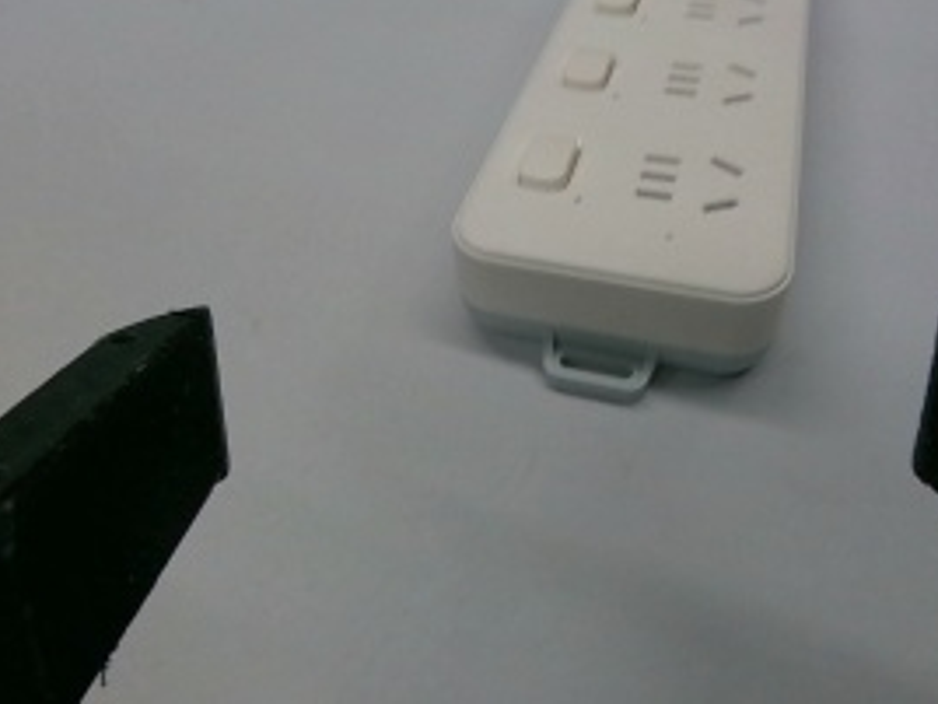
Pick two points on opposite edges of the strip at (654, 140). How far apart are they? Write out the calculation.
Real size ≈ 6.9 cm
Opposite edges: (503, 132), (800, 149)
Apparent size = √((800 - 503)² + (149 - 132)²) = 297 px
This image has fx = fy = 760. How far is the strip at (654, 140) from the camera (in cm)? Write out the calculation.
Distance from the camera = focal length · real size / apparent size = 760 · 6.9 / 297 = 17.7 cm
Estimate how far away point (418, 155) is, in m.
0.229
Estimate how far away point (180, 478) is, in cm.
8.3
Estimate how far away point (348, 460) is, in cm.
15.6
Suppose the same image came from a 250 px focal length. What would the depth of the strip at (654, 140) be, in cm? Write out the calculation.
Distance from the camera = focal length · real size / apparent size = 250 · 6.9 / 297 = 5.8 cm
